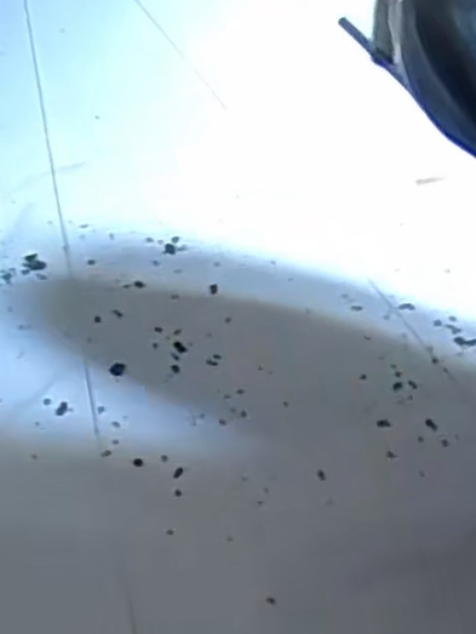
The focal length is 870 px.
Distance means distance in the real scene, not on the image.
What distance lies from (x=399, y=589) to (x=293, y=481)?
88 millimetres

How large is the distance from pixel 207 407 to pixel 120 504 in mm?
97

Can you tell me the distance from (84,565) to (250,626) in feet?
0.320

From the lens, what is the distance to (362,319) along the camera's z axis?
2.235ft

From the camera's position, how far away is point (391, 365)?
2.108 ft

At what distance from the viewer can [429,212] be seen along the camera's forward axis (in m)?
0.789

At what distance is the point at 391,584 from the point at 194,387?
0.182 m

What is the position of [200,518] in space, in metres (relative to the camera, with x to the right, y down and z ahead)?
(-0.023, 0.121, 0.525)

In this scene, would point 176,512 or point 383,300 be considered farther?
point 383,300

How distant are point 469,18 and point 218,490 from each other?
303 millimetres

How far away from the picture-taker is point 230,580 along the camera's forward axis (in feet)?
1.627

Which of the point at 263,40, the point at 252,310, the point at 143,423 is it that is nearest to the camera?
the point at 143,423

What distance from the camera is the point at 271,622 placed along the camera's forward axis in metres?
0.481

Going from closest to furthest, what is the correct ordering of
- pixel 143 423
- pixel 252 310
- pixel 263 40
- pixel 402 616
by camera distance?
pixel 402 616 < pixel 143 423 < pixel 252 310 < pixel 263 40

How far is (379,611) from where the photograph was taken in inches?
19.33

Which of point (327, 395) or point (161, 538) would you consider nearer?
point (161, 538)

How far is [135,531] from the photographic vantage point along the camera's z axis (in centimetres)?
51.1

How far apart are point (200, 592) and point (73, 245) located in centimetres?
33.1

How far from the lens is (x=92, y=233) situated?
0.724m

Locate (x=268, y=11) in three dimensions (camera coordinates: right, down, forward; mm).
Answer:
(43, -446, 1275)

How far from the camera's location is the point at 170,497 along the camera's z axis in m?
0.533

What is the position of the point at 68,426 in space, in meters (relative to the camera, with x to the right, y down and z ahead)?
(-0.112, 0.072, 0.566)

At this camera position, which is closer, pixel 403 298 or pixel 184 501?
pixel 184 501
